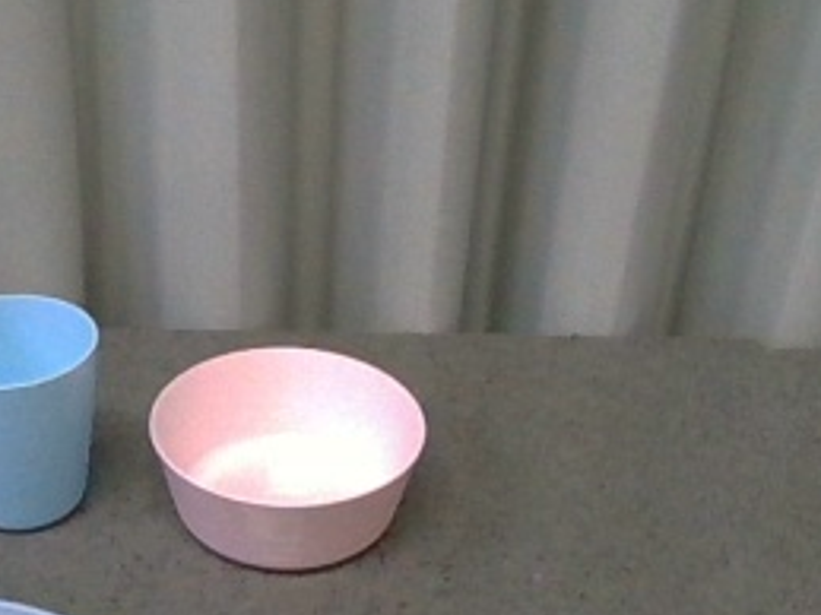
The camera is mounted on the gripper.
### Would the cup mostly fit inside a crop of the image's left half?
yes

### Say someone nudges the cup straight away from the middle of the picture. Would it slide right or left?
left

